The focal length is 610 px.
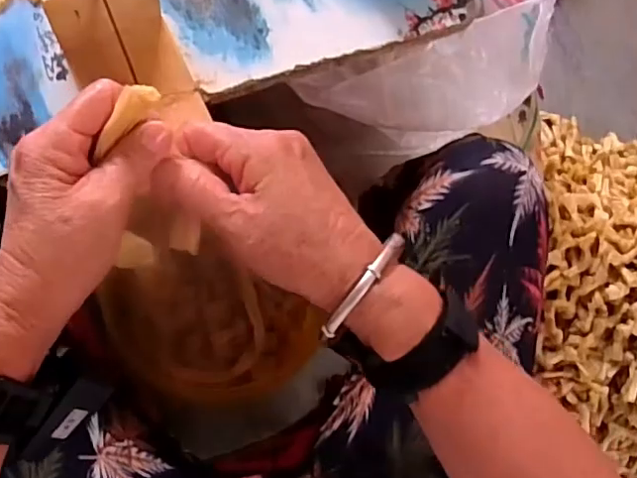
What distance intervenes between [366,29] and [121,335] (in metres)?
0.385

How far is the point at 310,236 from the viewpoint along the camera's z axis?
28.9cm

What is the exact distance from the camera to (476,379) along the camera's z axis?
0.290m

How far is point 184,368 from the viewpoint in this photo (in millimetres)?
619

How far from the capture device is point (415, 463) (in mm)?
421

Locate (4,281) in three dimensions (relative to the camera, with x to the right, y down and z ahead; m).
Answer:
(-0.143, 0.018, 0.253)

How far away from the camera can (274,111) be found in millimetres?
752

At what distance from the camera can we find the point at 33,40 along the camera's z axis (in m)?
0.385

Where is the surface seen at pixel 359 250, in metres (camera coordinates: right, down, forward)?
(0.020, 0.005, 0.294)

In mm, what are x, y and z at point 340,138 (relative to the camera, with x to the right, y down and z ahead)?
(27, -113, 695)

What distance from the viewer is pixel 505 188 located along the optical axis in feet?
1.449

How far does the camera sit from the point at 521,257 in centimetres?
43.6

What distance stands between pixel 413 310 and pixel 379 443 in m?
0.189

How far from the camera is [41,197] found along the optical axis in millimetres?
253
